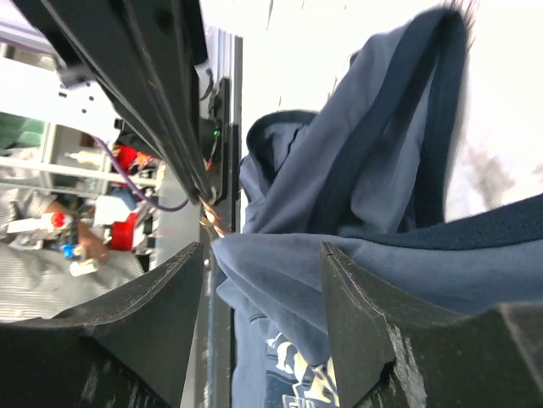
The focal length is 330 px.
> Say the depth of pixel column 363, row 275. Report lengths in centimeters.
Maybe 10.1 centimeters.
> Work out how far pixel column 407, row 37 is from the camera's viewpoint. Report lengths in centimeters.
The depth is 18.1 centimeters.
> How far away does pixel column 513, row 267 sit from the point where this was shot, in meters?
Around 0.119 meters.
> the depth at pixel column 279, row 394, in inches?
Roughly 11.5 inches from the viewpoint.
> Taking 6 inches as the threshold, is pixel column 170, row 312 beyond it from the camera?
No.
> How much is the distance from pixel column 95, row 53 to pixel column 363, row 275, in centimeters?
~12.4 centimeters
